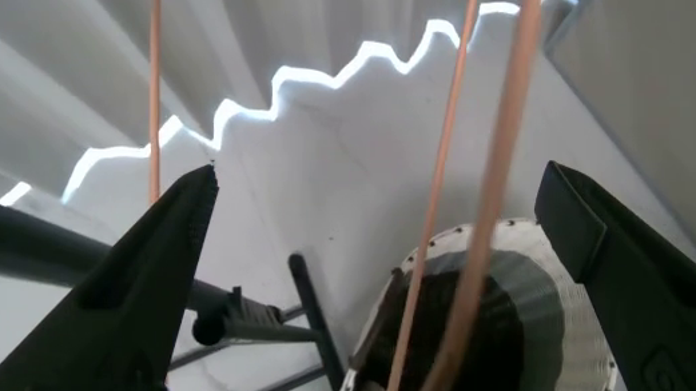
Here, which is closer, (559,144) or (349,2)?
(349,2)

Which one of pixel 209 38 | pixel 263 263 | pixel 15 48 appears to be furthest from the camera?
pixel 263 263

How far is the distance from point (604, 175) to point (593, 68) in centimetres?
28.5

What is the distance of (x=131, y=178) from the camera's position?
1.152 metres

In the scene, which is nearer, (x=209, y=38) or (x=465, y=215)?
(x=209, y=38)

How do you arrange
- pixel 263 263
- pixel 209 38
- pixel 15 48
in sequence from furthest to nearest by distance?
1. pixel 263 263
2. pixel 209 38
3. pixel 15 48

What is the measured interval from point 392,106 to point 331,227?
1.252 feet

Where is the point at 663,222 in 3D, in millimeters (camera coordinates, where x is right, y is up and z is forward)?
(797, -67, 1088)

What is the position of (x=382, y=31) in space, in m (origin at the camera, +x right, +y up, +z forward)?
(0.093, 0.441, 1.153)

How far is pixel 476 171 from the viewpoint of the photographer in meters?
1.151

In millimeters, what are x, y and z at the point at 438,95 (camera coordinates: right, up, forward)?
(253, 280, 1207)

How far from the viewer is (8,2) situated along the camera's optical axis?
67.3 centimetres

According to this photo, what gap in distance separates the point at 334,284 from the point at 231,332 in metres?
0.737

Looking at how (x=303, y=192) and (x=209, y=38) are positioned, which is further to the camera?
(x=303, y=192)

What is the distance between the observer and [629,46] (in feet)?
3.343

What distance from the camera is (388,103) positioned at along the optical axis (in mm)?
1205

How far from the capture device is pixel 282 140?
46.36 inches

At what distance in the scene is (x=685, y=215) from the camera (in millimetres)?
1054

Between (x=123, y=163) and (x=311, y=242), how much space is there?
0.563 meters

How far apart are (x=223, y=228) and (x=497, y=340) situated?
698 millimetres

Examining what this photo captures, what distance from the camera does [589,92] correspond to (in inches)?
46.10

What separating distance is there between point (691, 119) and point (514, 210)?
1.402 ft

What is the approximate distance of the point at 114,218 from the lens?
112.1cm
